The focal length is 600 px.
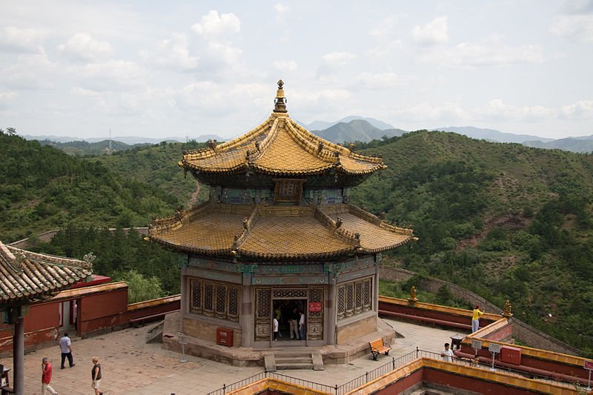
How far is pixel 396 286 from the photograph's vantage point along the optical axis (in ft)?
179

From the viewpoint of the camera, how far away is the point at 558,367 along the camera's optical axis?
60.1 feet

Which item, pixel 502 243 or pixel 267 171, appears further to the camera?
pixel 502 243

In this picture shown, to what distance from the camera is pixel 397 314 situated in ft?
83.3

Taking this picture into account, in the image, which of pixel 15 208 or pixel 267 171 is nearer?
pixel 267 171

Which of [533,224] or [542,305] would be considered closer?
[542,305]

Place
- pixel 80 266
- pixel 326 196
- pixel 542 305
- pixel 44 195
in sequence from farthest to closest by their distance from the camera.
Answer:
pixel 44 195 → pixel 542 305 → pixel 326 196 → pixel 80 266

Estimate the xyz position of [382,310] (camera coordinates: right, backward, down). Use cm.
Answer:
(367, -2588, 487)

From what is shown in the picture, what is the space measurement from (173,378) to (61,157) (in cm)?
5894

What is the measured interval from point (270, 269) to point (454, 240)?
52.6m

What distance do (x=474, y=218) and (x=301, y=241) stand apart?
56817 millimetres

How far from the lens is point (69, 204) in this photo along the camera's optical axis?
6088cm

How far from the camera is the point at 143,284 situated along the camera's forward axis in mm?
35438

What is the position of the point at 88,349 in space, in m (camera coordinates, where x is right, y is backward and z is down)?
(-7.07, -20.50, 5.17)

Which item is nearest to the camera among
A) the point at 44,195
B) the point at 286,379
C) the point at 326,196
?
the point at 286,379

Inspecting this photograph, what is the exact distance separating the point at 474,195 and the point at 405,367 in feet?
202

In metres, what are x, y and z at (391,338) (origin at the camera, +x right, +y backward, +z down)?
(3.41, -21.58, 5.04)

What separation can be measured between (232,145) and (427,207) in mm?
59676

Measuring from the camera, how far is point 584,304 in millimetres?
49375

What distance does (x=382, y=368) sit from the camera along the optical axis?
18.8m

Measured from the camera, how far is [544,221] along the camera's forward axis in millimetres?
65000

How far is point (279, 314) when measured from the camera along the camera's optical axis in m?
19.9

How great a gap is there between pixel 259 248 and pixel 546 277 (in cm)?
4434
